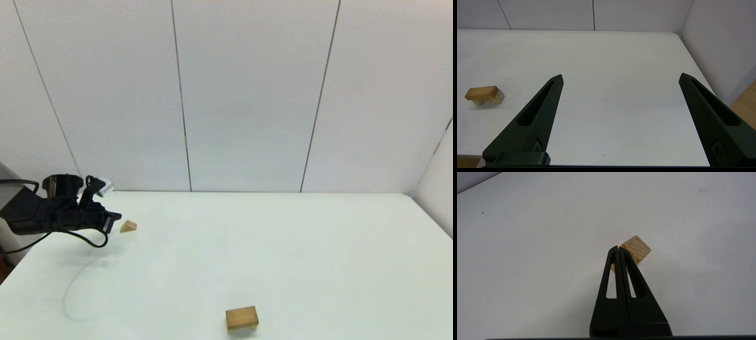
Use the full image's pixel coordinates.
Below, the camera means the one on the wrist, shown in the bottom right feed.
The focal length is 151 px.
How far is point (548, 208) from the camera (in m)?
0.19
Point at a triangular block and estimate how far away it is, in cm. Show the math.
Location: (636, 248)
Opposite edges: (627, 240), (644, 257)
Size in pixels = sqrt((644 - 627)^2 + (257 - 240)^2) = 24 px
Physical size ≈ 2.8 cm
Distance from the camera = focal length * physical size / size in pixels = 151 * 2.8 / 24 = 17.6 cm
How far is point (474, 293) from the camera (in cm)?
17.4
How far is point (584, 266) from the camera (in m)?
0.17
